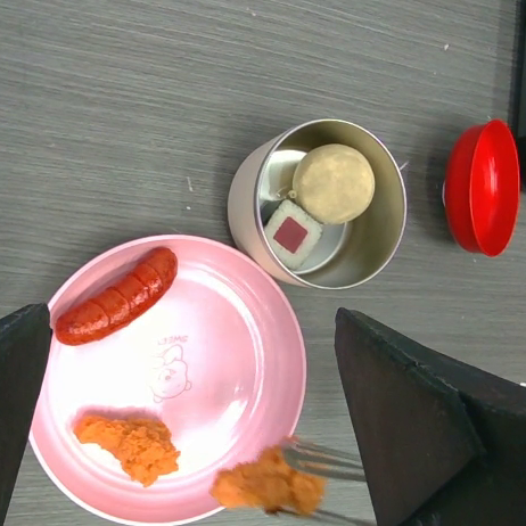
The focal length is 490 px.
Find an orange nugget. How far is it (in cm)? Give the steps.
Location: (137, 440)
Edge pixels: (99, 416), (175, 471)
Size in the image = sqrt((175 - 99)**2 + (471 - 416)**2) = 94 px
True size ~ 6.3 cm
Distance = focal length * true size / size in the image = 490 * 6.3 / 94 = 32.8 cm
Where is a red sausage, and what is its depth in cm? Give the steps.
Location: (109, 310)
Edge pixels: (63, 342), (177, 261)
Size in the image = sqrt((177 - 63)**2 + (342 - 261)**2) = 140 px
True size ~ 9.2 cm
Distance = focal length * true size / size in the image = 490 * 9.2 / 140 = 32.2 cm
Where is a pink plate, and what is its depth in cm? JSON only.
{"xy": [200, 367], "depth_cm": 36.4}
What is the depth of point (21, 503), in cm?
33.2
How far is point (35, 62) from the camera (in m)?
0.335
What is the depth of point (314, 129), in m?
0.347
